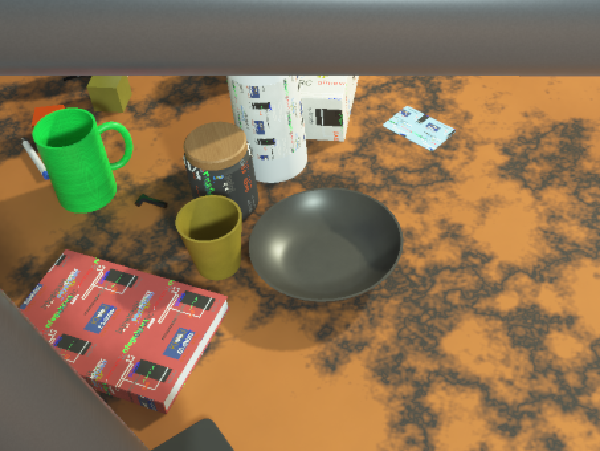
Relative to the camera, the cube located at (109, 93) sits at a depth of 123.9 centimetres.
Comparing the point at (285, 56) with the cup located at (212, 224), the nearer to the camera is the point at (285, 56).
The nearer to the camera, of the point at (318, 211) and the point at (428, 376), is the point at (428, 376).
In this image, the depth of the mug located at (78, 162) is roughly 106.5 centimetres.
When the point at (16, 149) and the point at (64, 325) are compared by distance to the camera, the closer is the point at (64, 325).
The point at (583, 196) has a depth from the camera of 107.1 centimetres.
